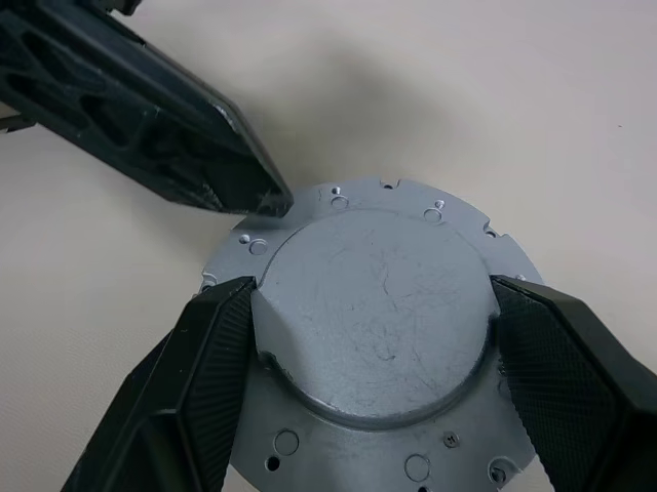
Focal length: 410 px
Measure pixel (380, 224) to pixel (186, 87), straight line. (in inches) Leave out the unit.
2.2
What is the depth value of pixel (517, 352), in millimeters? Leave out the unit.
82
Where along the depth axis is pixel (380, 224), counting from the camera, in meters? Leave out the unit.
0.103
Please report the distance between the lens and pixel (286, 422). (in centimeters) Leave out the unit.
8.2
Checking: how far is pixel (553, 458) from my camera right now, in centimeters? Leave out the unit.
6.8
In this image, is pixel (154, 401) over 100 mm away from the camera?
no
